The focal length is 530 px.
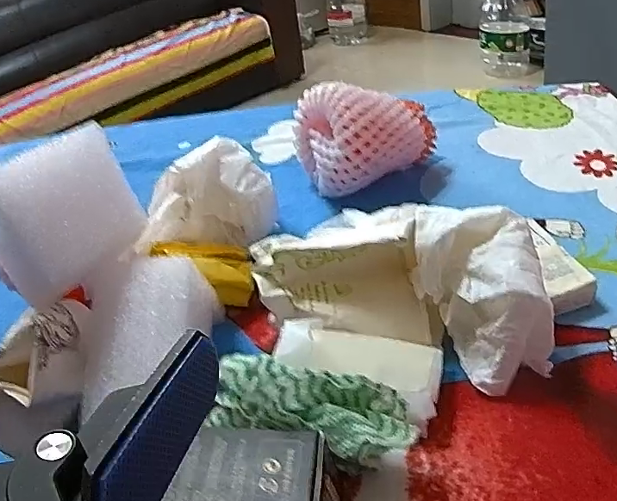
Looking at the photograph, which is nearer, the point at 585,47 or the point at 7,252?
the point at 7,252

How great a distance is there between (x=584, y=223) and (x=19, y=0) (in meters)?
2.632

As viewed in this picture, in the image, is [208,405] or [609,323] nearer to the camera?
[208,405]

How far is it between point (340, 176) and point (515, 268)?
0.168m

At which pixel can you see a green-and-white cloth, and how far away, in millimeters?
(319, 399), 192 millimeters

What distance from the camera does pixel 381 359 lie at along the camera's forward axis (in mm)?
215

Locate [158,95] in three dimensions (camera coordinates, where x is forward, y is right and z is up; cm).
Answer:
(204.2, -62.8, 60.2)

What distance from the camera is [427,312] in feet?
0.775

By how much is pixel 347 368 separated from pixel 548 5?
70.74 inches

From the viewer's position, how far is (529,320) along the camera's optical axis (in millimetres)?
192

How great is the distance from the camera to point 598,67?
1534 mm

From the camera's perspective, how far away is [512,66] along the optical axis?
2.189m

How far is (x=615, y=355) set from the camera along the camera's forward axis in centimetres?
21.2

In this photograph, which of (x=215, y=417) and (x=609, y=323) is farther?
(x=609, y=323)

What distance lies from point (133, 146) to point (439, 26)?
121.03 inches

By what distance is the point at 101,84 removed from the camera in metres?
1.865

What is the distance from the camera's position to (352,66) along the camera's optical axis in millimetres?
2634

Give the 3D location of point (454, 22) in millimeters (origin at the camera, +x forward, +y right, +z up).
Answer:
(3155, 920, 1493)

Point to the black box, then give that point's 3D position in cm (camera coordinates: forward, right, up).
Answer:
[250, 494], at (15.7, -2.2, -7.8)
